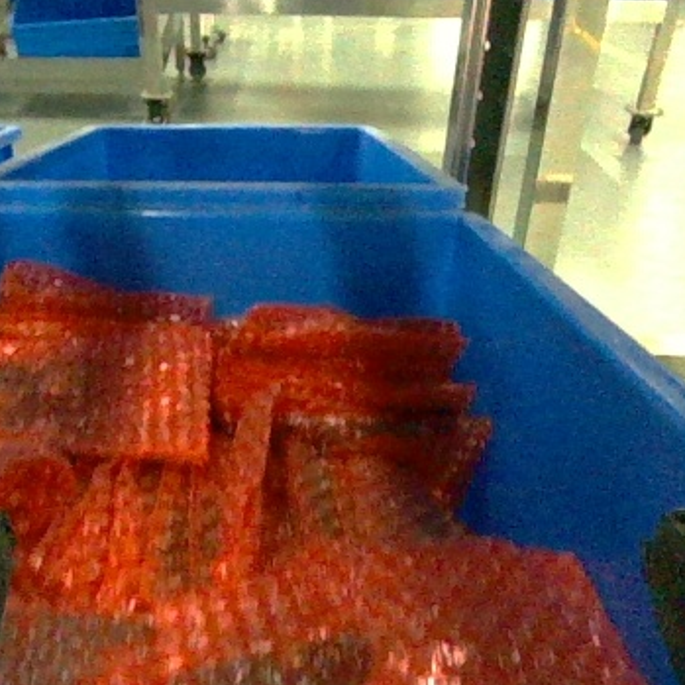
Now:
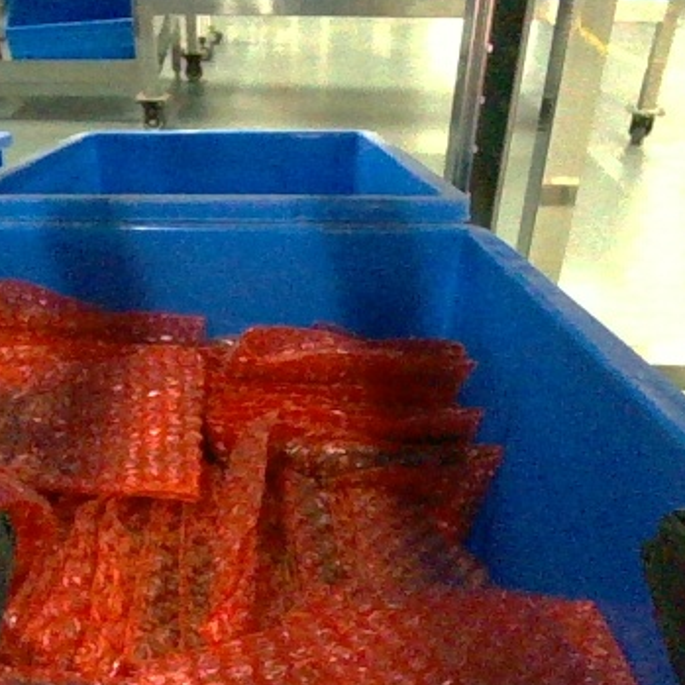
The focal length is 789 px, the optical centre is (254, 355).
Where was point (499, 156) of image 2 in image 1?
[495, 150]
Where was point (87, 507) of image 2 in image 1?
[103, 467]
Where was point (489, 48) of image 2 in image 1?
[486, 45]
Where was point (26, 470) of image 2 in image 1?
[46, 434]
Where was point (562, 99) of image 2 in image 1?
[556, 97]
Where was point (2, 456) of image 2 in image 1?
[23, 422]
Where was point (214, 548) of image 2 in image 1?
[222, 505]
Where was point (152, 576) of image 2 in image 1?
[164, 529]
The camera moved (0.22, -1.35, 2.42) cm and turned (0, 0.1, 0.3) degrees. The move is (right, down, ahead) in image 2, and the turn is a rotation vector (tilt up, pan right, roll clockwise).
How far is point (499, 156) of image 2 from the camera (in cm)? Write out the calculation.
In image 1: (495, 150)
Lens distortion: small
Corrected for the turn = (495, 150) rotated by (0, -0.1, -0.3) degrees = (492, 149)
Shift in x = 492 - 499 = -7 px, too small to triangulate
Estimated depth ~ 77.0 cm
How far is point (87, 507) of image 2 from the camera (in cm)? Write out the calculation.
In image 1: (103, 467)
Lens distortion: small
Corrected for the turn = (103, 467) rotated by (0, -0.1, -0.3) degrees = (102, 468)
Shift in y = 468 - 507 = -39 px
Pixels from centre = 468 - 355 = 113 px
Depth = (focal length * move down - pixels from centre * move ahead) / shift = (789 * (-1.35) - 113 * 2.42) / (-39) = (-1065.15 - 273.46) / (-39) = -1338.61 / (-39) = 34.3 cm
